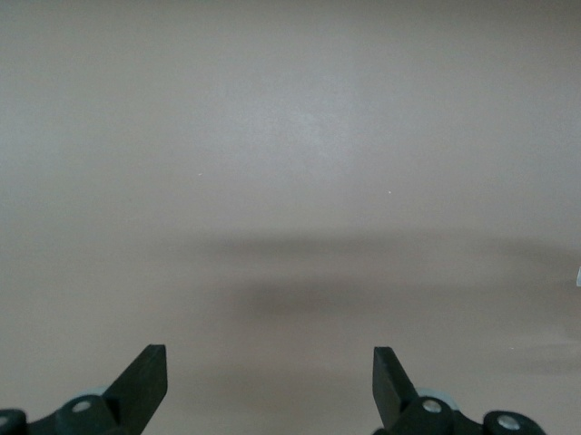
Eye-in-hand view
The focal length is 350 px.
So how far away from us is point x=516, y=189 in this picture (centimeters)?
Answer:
Roughly 49.8 cm
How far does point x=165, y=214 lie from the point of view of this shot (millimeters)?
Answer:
Roughly 514 mm
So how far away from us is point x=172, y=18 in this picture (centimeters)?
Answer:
Roughly 47.3 cm
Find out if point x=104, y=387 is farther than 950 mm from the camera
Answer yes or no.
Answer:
No
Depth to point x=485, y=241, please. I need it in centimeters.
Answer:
Roughly 51.0 cm
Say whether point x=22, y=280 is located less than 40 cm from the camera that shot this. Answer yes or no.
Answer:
No
